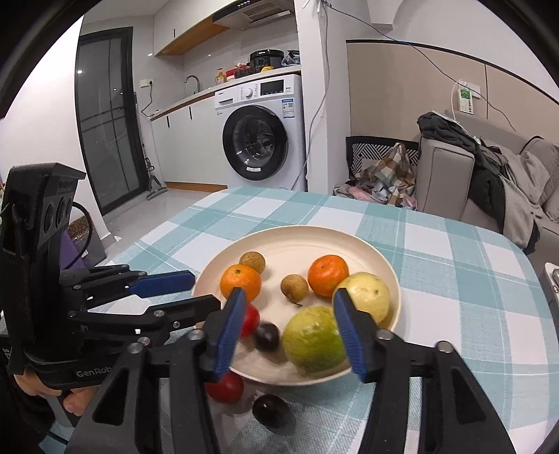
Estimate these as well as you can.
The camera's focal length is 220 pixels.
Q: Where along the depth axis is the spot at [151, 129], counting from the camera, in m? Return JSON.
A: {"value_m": 1.71}
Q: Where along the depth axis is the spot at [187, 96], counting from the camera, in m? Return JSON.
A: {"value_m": 1.82}
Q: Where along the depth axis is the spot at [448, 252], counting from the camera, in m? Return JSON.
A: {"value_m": 0.24}
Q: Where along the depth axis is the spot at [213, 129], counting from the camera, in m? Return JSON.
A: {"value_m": 1.37}
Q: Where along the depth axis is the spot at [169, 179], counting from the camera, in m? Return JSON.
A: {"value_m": 2.01}
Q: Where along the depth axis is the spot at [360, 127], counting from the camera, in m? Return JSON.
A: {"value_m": 1.33}
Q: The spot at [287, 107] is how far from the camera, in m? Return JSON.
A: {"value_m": 0.97}
